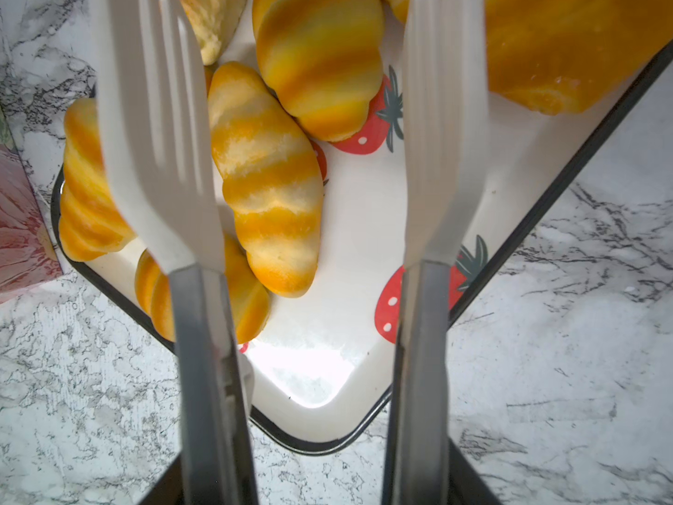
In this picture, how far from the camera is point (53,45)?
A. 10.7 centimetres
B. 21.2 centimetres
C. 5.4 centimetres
B. 21.2 centimetres
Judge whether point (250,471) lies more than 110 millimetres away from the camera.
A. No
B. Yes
A. No
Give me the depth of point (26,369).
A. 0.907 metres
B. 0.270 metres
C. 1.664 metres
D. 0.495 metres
B. 0.270 metres
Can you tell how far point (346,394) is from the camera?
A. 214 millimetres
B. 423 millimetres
A. 214 millimetres
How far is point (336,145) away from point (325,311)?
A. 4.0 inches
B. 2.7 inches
A. 4.0 inches
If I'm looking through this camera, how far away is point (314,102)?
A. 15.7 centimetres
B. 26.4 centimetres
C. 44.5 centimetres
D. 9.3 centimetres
A. 15.7 centimetres
